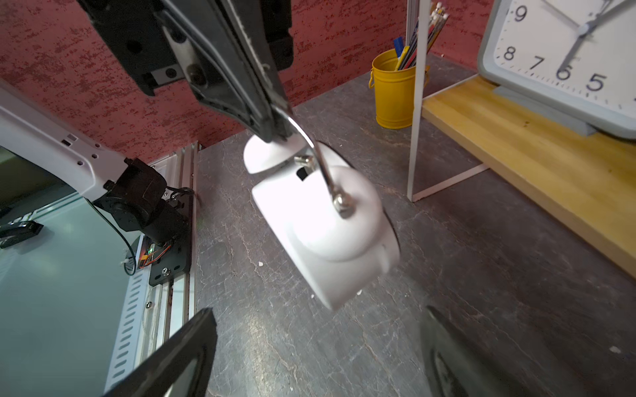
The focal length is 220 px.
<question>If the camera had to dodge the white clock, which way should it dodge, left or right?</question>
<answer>Left.</answer>
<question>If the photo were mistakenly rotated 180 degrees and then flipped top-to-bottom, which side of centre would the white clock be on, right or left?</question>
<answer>Left.</answer>
